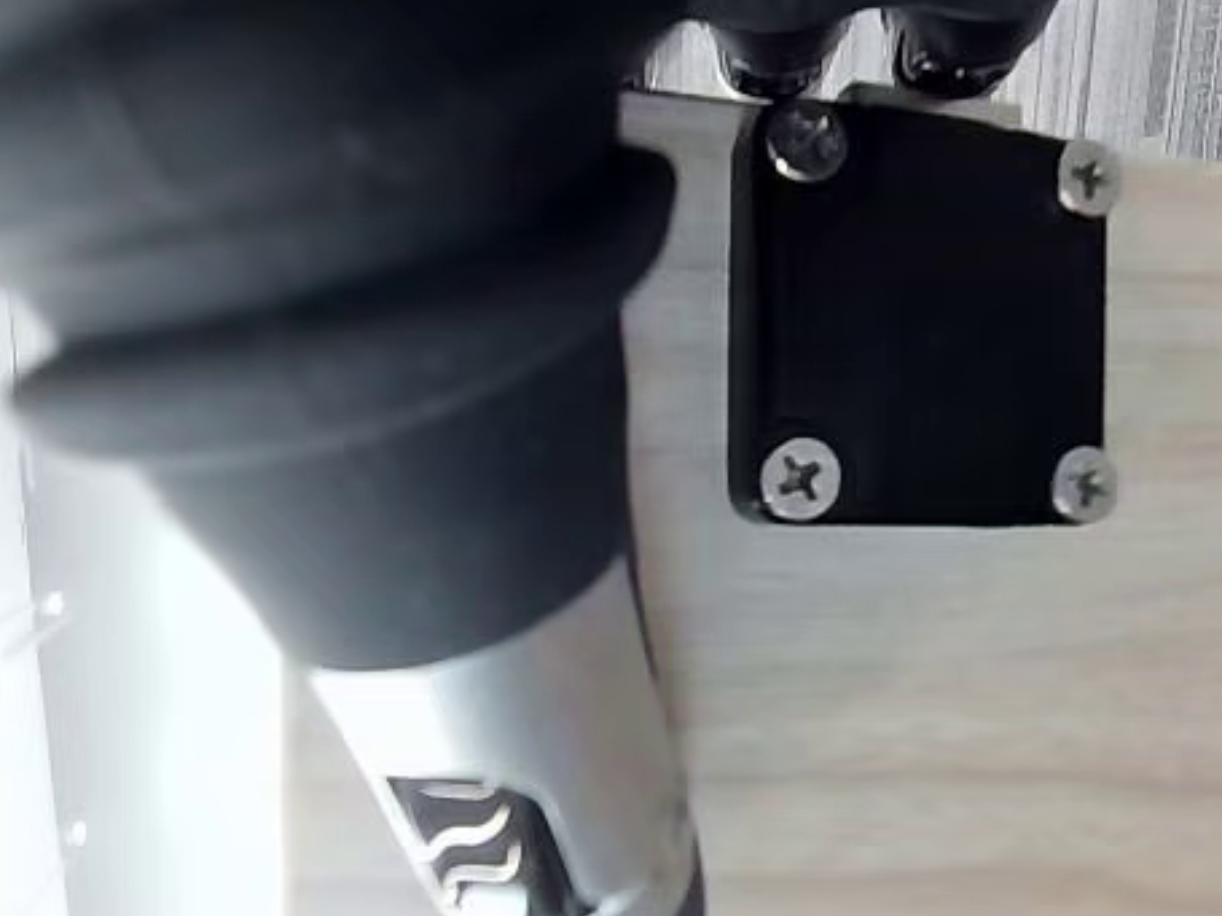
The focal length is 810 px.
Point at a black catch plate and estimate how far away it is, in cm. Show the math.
Location: (917, 296)
Edges: (915, 526), (920, 115)
Apparent size = √((920 − 915)² + (526 − 115)²) = 411 px
Real size ≈ 4.7 cm
Distance from the camera = focal length × real size ÷ apparent size = 810 × 4.7 ÷ 411 = 9.3 cm
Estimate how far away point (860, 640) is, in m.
0.099
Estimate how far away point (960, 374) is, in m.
0.095
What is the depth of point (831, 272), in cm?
9.1
